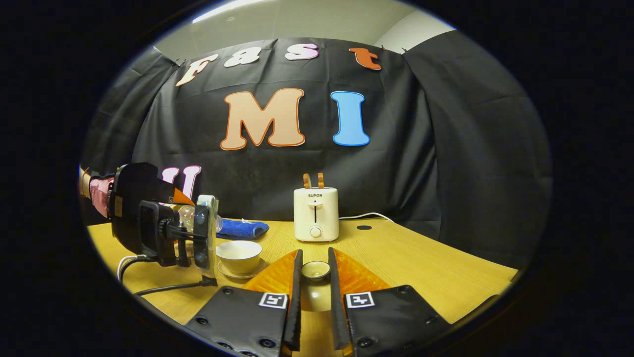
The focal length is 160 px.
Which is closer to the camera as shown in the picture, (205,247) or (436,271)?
(205,247)

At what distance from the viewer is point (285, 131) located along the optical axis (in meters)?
0.680

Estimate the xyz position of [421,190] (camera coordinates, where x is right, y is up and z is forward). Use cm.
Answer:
(57.9, -5.0, 74.6)

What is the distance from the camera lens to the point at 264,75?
641 mm

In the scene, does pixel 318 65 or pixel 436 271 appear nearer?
pixel 436 271

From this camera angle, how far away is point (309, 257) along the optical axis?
35.1cm

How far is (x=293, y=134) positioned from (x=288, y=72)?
0.429m

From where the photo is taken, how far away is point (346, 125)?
712 mm

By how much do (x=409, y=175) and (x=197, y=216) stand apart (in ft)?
2.805

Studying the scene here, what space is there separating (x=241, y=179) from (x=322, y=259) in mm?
574

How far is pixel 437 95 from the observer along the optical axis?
1.866 ft

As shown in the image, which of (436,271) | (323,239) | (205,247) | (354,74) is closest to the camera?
(205,247)

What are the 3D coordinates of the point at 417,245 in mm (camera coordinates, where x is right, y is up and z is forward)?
(281, -201, 351)

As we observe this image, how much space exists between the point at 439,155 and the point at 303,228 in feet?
2.572

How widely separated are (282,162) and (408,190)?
0.670m

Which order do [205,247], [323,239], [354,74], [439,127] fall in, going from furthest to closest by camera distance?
[354,74] → [439,127] → [323,239] → [205,247]

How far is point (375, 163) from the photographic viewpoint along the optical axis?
2.397 ft

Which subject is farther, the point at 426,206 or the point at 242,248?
the point at 426,206

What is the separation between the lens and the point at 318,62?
0.663 m

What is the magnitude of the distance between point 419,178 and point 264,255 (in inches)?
32.18

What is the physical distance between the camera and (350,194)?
74.2 cm

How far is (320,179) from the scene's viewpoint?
579mm

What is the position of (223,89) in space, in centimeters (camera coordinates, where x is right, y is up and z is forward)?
(-51.7, 57.9, 61.6)
